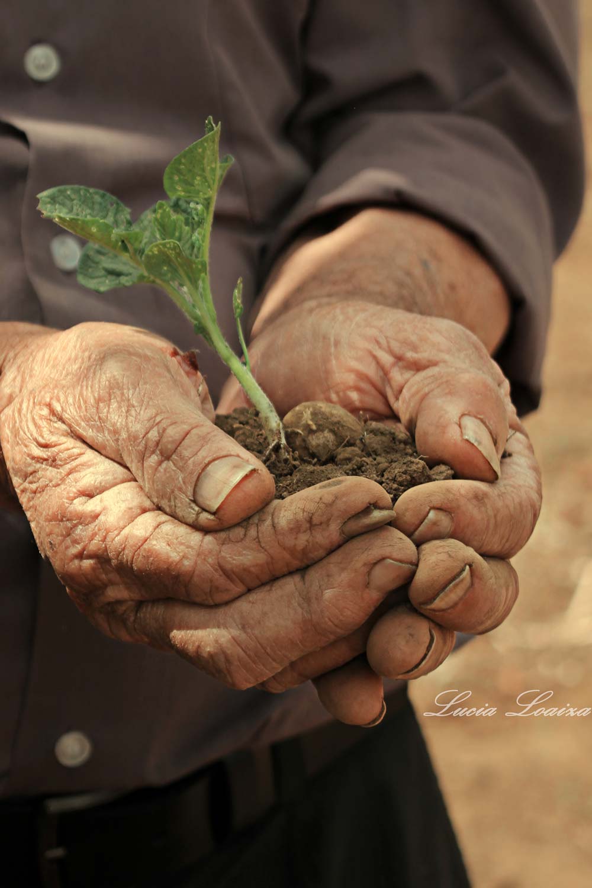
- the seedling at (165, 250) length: 10.0 cm
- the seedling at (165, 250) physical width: 5.7 cm
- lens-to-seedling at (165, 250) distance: 43.0 cm
